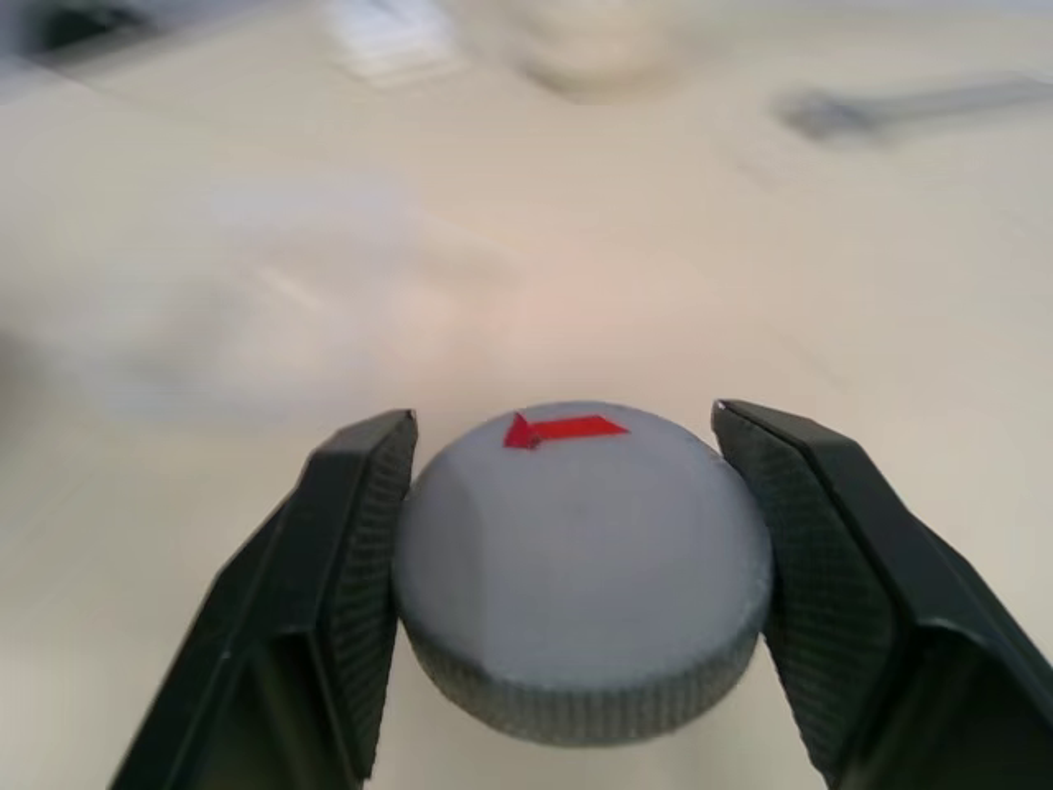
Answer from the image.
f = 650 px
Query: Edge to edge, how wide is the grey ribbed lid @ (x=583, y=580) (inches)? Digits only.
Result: 1.7
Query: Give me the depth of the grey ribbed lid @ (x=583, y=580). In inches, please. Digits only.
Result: 2.9
